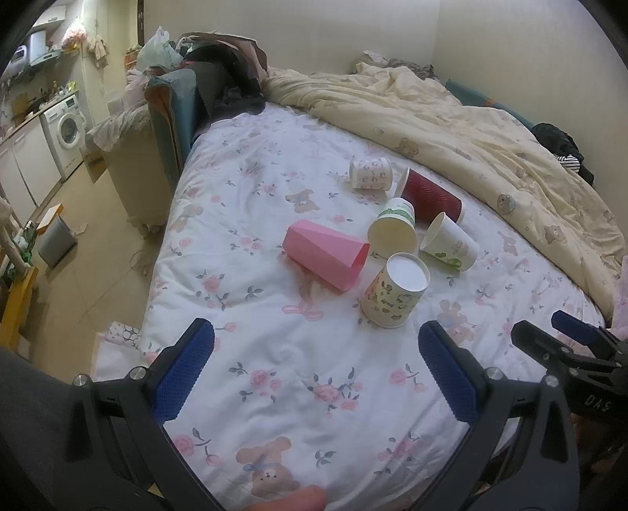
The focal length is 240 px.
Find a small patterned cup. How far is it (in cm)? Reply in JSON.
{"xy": [397, 288], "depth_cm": 22.9}
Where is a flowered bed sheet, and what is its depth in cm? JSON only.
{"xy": [304, 394], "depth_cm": 20.2}
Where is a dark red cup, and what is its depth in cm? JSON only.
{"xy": [428, 199], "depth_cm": 36.6}
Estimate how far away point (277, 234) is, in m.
0.346
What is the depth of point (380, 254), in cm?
34.1
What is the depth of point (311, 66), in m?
1.213
